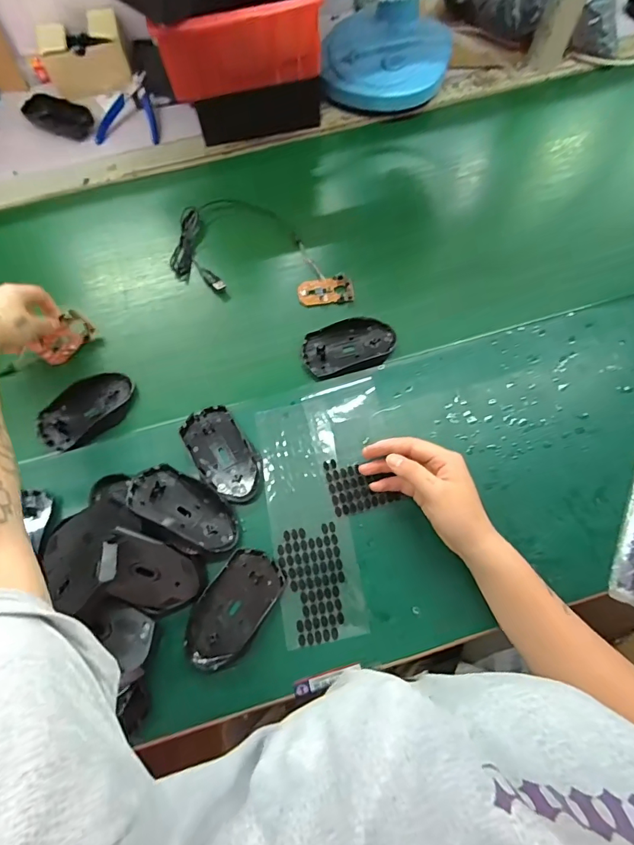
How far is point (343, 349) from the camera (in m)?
0.513
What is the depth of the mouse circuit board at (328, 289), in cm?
54.5
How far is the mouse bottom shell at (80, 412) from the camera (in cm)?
50.0
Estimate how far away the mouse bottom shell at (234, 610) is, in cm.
41.5
